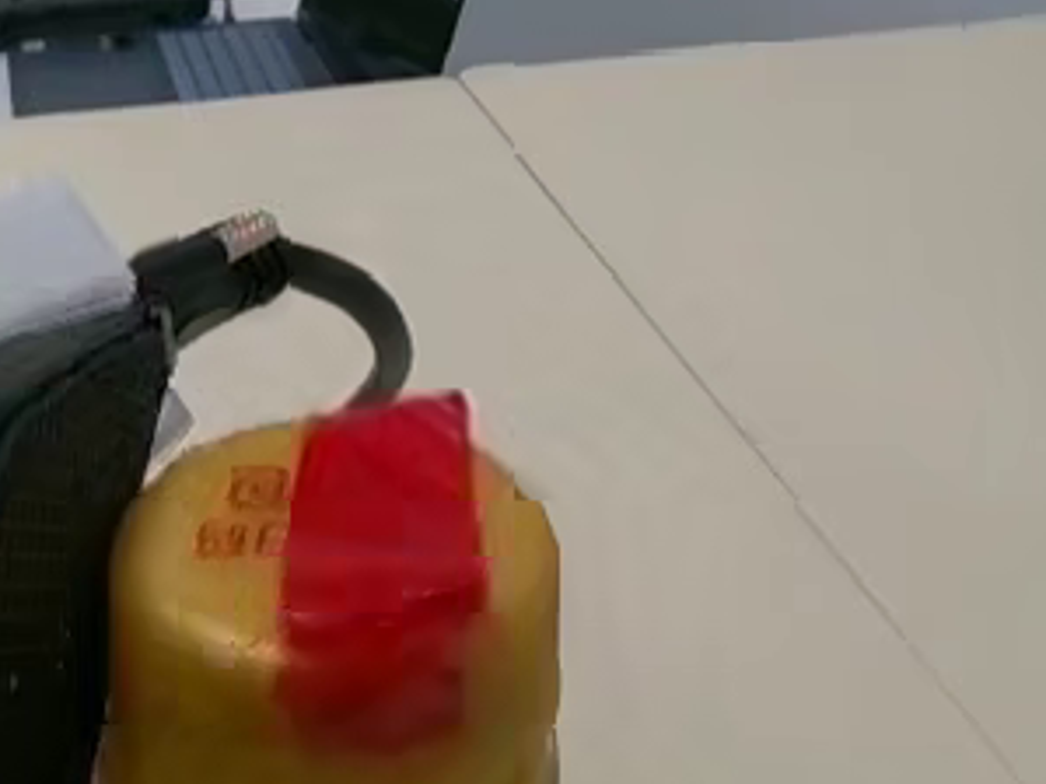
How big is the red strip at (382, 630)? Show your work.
Real size ≈ 2.1 cm
Edge pixels: (379, 751), (390, 408)
Size in the image = √((390 - 379)² + (751 - 408)²) = 343 px
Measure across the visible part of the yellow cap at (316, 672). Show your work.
Real size ≈ 2.6 cm
Edge pixels: (113, 672), (557, 672)
Size in the image = 557 - 113 = 444 px
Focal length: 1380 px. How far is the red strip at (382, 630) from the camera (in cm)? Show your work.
Depth = focal length · real size / size in the image = 1380 · 2.1 / 343 = 8.4 cm
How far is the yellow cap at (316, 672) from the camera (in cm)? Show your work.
Depth = focal length · real size / size in the image = 1380 · 2.6 / 444 = 8.1 cm
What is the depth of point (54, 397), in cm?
7.7
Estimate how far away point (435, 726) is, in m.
0.08
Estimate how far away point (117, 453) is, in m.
0.09
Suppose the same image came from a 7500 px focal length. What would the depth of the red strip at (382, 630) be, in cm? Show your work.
Depth = focal length · real size / size in the image = 7500 · 2.1 / 343 = 45.9 cm
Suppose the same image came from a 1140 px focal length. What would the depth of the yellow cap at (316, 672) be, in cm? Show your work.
Depth = focal length · real size / size in the image = 1140 · 2.6 / 444 = 6.7 cm
